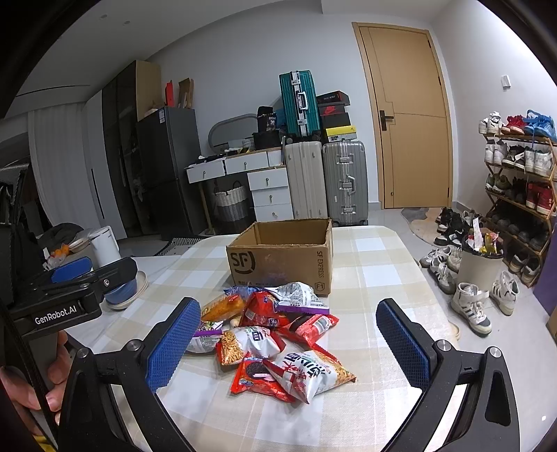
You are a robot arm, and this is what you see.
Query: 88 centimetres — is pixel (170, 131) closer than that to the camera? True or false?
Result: false
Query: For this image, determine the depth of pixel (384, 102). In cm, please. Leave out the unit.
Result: 185.0
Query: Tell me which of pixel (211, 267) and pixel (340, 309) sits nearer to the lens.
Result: pixel (340, 309)
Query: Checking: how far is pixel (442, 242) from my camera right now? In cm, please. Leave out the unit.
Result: 135.6
